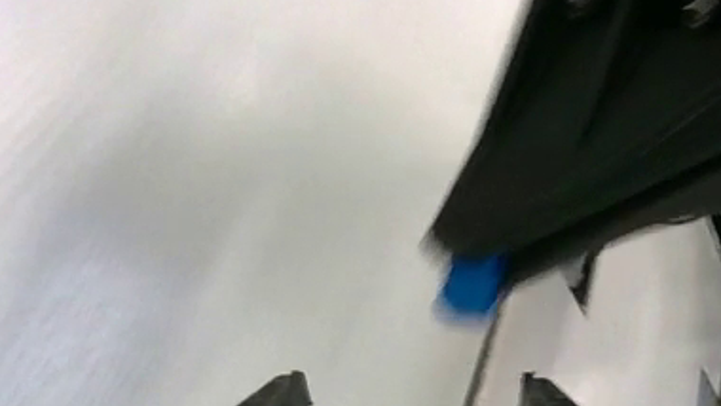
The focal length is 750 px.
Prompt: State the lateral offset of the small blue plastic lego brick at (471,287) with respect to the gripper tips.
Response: 1.3 cm right

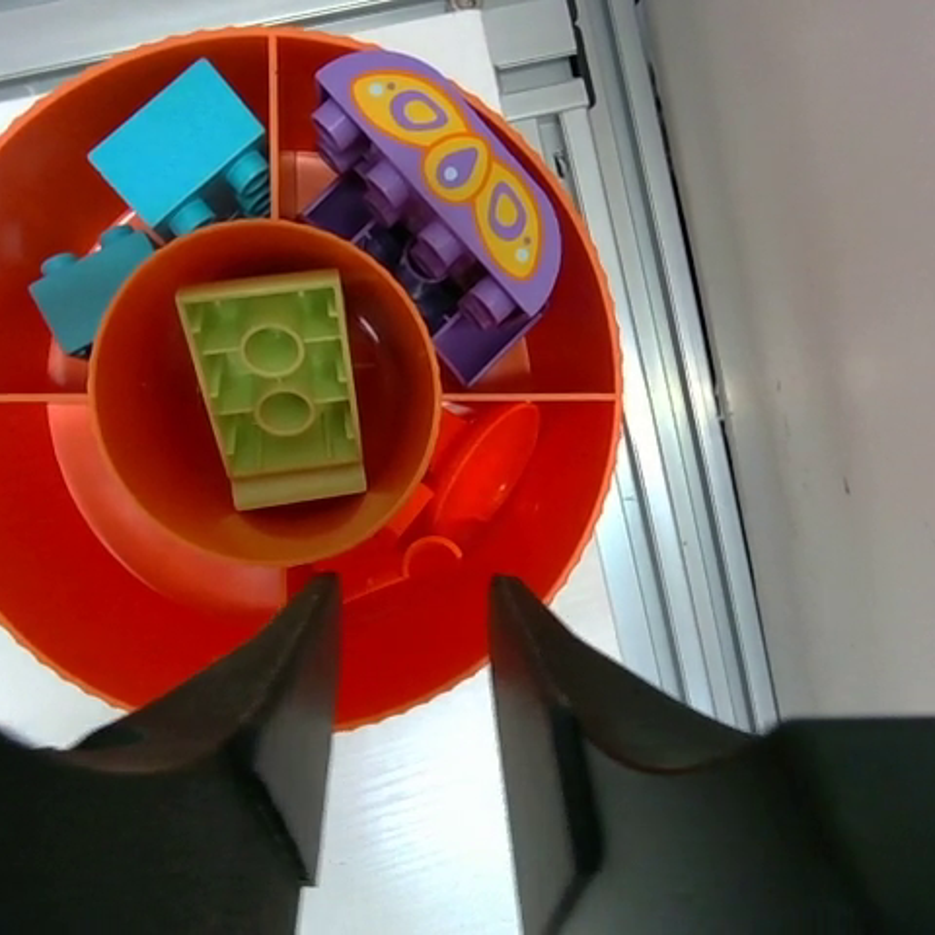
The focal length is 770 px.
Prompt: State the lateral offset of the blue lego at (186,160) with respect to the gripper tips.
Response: 4.6 cm left

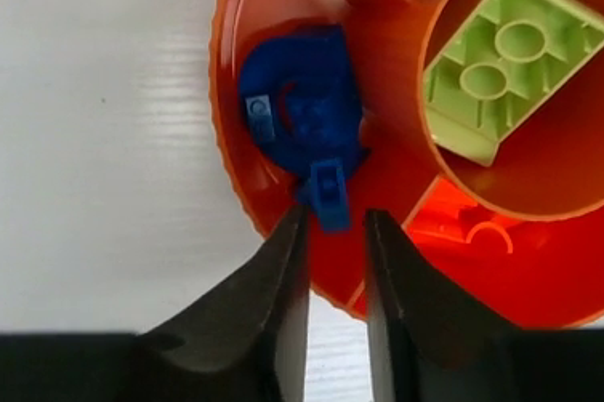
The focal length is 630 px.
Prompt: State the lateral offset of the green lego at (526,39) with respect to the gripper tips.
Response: 4.8 cm right

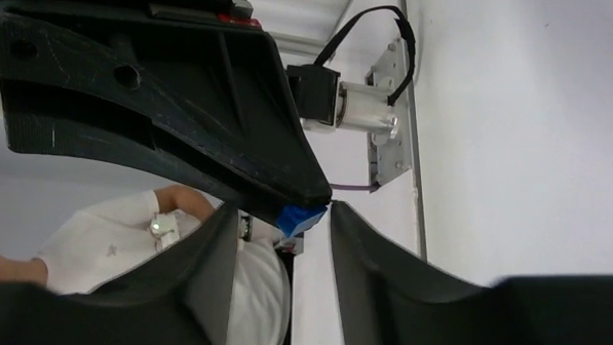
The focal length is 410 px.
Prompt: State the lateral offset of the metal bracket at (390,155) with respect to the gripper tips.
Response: 14.0 cm right

